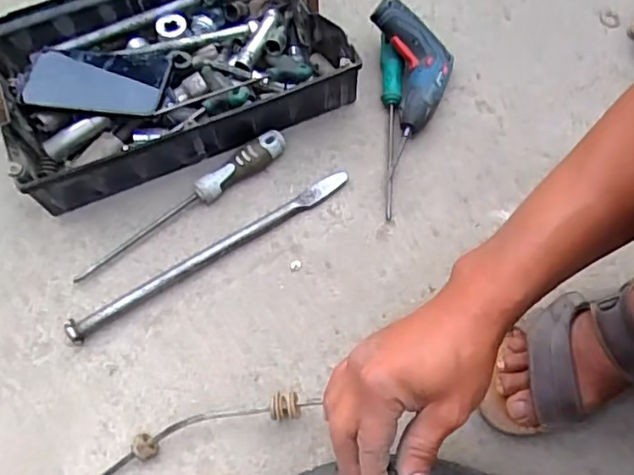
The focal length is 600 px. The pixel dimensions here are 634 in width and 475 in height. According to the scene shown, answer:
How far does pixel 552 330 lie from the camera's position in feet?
1.811

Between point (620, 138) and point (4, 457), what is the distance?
56.9cm

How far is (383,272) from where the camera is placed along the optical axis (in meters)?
0.624

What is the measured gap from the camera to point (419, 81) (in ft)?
2.160

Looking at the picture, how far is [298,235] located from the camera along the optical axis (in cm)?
63.9

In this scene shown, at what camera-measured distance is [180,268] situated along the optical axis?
61.6cm

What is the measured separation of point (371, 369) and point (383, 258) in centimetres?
26.1

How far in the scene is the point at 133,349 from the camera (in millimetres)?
600

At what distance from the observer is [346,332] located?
60.3 cm

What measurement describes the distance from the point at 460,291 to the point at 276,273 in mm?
268

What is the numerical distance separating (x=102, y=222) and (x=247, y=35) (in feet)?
0.853

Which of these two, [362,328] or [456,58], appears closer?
[362,328]

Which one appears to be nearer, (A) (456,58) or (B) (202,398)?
(B) (202,398)

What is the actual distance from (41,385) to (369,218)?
13.94 inches

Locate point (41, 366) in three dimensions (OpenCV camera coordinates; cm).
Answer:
(-25.7, 12.0, 59.3)

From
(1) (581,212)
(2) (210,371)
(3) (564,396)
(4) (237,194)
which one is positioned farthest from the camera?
(4) (237,194)

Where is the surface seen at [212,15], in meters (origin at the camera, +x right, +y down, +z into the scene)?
(-0.119, -0.255, 0.694)

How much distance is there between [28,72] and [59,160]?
0.115 metres

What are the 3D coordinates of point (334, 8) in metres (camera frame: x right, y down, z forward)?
(0.022, -0.286, 0.741)

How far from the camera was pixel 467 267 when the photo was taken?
1.323 ft

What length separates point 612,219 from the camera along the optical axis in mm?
382

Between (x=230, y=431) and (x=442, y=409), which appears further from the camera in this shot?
(x=230, y=431)

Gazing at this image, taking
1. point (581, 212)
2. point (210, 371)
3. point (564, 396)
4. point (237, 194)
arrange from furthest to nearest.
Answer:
1. point (237, 194)
2. point (210, 371)
3. point (564, 396)
4. point (581, 212)
